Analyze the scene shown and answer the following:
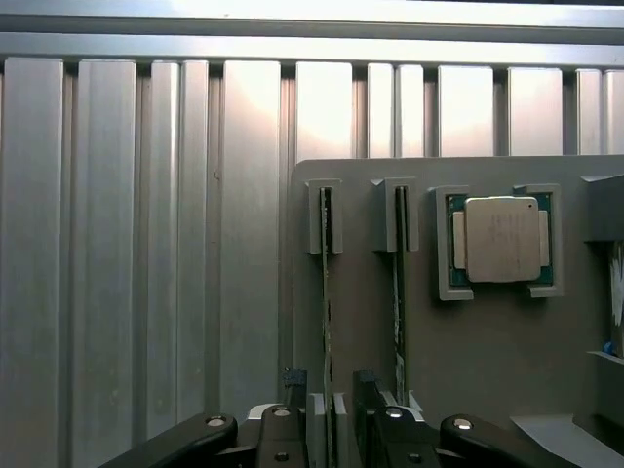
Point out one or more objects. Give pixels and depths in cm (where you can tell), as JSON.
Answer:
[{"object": "grey holder", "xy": [487, 341], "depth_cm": 20.4}, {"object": "ram", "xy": [324, 293]}, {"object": "square silver processor", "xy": [502, 239], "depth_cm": 19.1}]

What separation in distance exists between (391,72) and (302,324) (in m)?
0.148

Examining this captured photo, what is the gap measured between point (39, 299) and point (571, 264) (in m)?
0.290

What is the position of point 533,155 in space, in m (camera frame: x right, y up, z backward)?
(0.125, 0.047, -0.214)

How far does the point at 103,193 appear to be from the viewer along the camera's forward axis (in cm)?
20.9

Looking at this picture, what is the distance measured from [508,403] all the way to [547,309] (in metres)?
0.055

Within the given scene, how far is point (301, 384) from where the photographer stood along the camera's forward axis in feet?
0.412

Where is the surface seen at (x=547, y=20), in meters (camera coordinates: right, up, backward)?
(0.135, 0.124, -0.217)

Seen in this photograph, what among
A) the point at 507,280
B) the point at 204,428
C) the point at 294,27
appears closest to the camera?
the point at 204,428

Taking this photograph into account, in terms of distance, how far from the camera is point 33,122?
0.683 feet

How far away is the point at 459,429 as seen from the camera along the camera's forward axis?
90 millimetres

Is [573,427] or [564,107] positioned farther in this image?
[564,107]

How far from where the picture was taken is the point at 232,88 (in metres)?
0.212

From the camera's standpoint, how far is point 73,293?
20.7 cm

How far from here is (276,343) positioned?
20.9cm

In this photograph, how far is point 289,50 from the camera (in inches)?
8.39

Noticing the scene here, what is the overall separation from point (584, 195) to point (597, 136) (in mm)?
38

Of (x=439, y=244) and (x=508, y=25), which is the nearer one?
(x=439, y=244)
